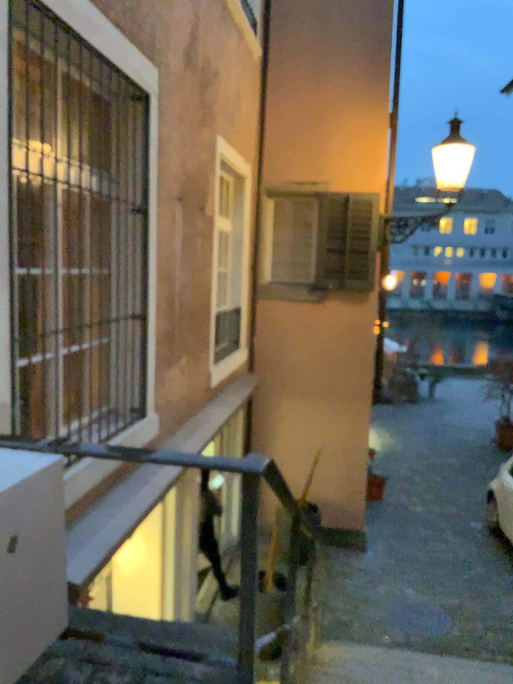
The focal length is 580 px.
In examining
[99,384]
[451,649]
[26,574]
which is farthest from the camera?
[451,649]

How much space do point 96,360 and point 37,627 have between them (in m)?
2.14

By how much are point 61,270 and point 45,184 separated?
477 mm

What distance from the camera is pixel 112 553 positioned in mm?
2812

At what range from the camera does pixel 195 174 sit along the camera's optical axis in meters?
4.83

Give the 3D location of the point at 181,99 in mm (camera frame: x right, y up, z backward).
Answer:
(-556, 1776, -4352)

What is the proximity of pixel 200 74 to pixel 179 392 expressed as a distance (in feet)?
8.53

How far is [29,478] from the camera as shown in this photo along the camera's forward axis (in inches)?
44.4

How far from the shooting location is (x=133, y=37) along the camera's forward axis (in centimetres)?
339

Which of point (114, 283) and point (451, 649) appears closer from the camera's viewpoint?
point (114, 283)

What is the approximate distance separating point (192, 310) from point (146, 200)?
1.34 metres

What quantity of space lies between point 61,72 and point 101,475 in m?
2.15

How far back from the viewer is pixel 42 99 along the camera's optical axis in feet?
8.21

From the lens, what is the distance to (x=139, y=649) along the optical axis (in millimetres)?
1978

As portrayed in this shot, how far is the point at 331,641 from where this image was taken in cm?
415

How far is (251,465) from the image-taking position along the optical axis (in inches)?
46.3

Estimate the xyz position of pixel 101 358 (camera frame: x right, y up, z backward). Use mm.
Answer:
(-872, -133, -3271)

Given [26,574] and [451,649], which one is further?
[451,649]

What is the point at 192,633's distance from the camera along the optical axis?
2021mm

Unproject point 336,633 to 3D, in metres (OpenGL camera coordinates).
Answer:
(0.60, -2.19, -4.23)

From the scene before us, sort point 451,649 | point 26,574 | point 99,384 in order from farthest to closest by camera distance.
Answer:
point 451,649 > point 99,384 > point 26,574

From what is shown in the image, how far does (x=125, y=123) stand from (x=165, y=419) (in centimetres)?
218
